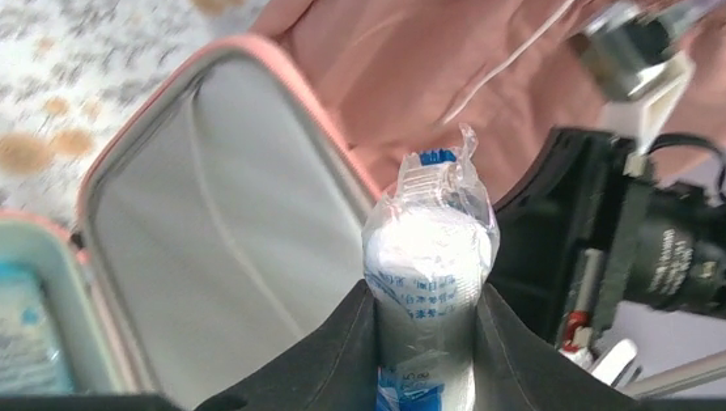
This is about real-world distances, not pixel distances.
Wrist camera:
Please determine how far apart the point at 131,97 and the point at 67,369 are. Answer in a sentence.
The point at 131,97 and the point at 67,369 are 27.6 centimetres apart.

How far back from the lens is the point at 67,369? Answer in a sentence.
The scene depth at the point at 67,369 is 41.2 centimetres.

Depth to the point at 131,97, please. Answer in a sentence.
From the lens, the point at 131,97 is about 58.0 centimetres away.

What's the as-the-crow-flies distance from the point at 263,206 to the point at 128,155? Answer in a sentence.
The point at 263,206 and the point at 128,155 sit about 10.9 centimetres from each other.

